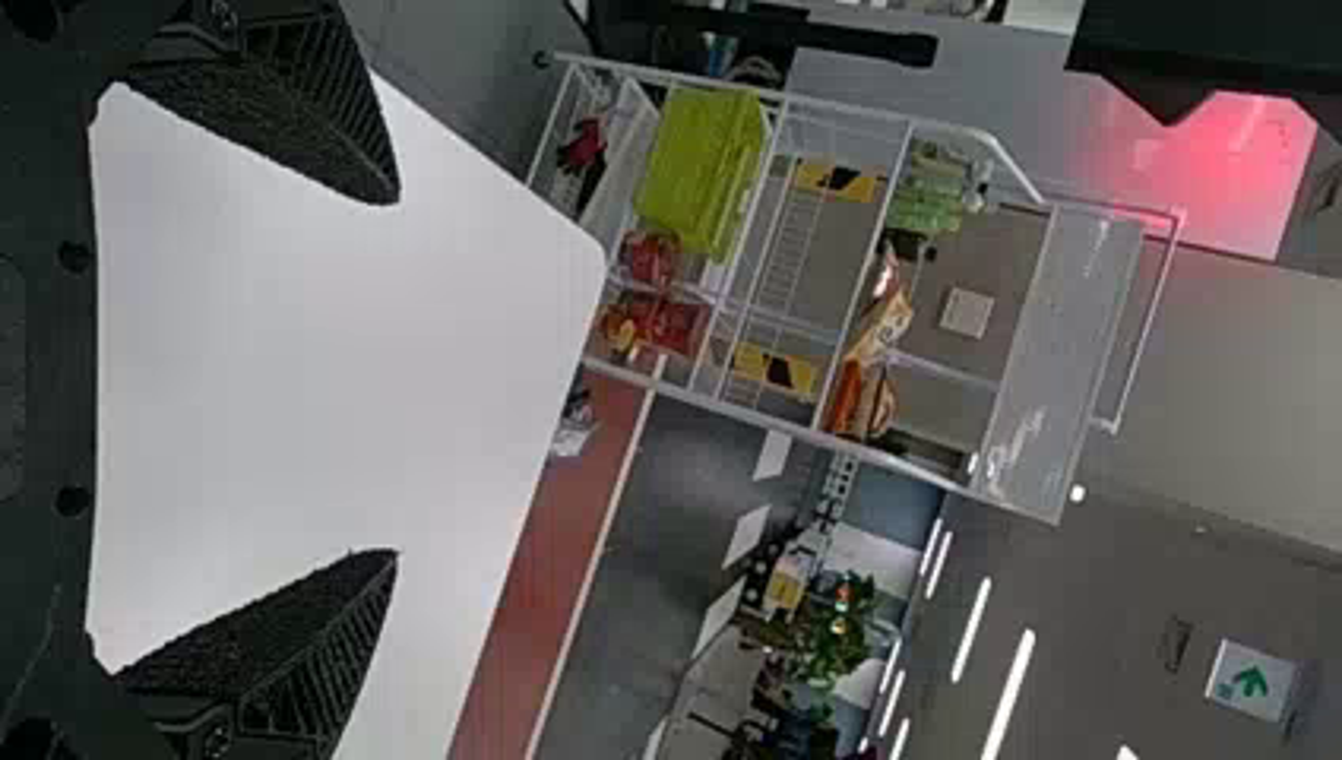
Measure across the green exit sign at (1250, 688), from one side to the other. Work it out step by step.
True span ≈ 22.0 cm
Edge pixels: (1243, 711), (1262, 654)
Span in pixels = √((1262 - 1243)² + (711 - 654)²) = 60 px
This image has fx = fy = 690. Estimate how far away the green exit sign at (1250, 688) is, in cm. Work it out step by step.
Distance = focal length × true span / span in pixels = 690 × 22.0 / 60 = 253.0 cm
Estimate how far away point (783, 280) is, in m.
2.241
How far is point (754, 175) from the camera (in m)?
1.733
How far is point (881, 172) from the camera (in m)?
2.103
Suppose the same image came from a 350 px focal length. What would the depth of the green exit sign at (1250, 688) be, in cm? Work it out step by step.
Distance = focal length × true span / span in pixels = 350 × 22.0 / 60 = 128.3 cm
